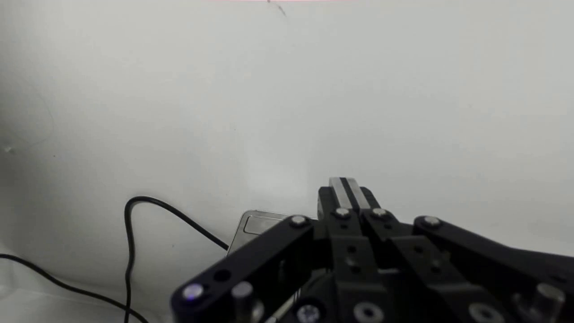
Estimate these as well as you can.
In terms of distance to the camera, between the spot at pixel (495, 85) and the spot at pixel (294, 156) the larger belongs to the spot at pixel (294, 156).
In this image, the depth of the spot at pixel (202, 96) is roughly 32 cm.
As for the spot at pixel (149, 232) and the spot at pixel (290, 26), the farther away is the spot at pixel (149, 232).
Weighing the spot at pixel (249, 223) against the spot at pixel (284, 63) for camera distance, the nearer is the spot at pixel (284, 63).
